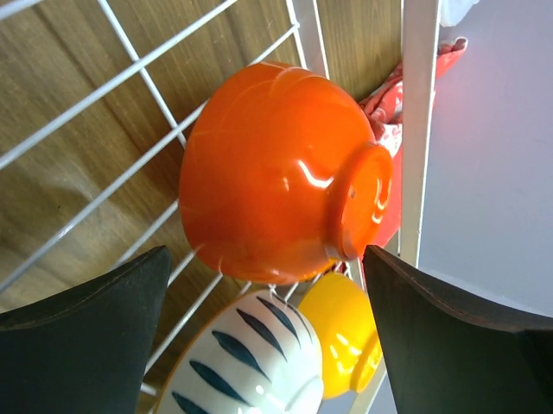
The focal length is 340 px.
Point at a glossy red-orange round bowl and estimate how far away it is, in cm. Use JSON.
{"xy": [287, 172], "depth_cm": 12.3}
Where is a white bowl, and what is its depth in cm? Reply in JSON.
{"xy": [254, 362], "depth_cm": 16.2}
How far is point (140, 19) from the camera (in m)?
0.149
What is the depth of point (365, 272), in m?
0.145
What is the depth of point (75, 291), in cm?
9.5
